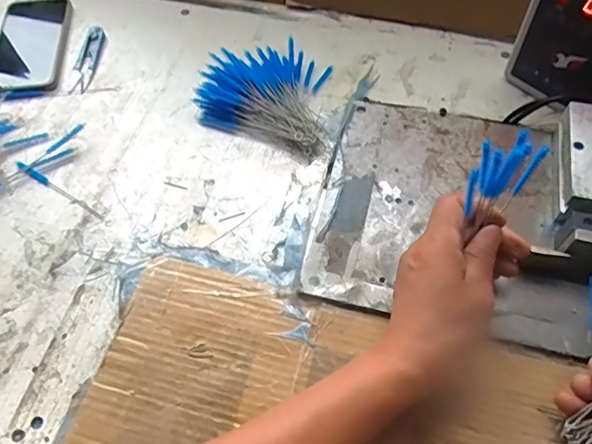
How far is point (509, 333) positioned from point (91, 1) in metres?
0.636

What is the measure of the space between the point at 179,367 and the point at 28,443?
0.119 metres

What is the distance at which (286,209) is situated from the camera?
0.469 m

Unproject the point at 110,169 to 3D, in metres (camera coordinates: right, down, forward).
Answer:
(-0.186, -0.052, 0.500)

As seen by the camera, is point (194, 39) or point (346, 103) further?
point (194, 39)

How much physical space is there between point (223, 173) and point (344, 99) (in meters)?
0.159

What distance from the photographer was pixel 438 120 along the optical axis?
1.673 feet

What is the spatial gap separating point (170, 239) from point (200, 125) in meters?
0.142

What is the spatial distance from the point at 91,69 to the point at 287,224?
319 mm

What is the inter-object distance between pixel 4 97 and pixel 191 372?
0.380 m

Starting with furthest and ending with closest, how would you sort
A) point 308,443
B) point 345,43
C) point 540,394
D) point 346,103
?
point 345,43 > point 346,103 > point 540,394 > point 308,443

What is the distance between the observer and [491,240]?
1.200 feet

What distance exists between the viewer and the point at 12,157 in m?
0.509

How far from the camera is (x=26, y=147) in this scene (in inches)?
20.46

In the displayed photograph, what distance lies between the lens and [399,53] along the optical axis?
0.586m

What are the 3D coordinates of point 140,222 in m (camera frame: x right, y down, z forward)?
(-0.144, 0.001, 0.464)

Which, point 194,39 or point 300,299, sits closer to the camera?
point 300,299

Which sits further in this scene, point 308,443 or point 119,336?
point 119,336

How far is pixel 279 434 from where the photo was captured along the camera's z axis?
12.06 inches

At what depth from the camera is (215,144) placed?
51.9 centimetres

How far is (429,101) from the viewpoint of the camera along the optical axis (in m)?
0.539

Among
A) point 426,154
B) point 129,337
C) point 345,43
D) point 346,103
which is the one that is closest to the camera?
point 129,337

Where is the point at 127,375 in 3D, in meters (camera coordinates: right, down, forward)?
(-0.130, 0.118, 0.385)
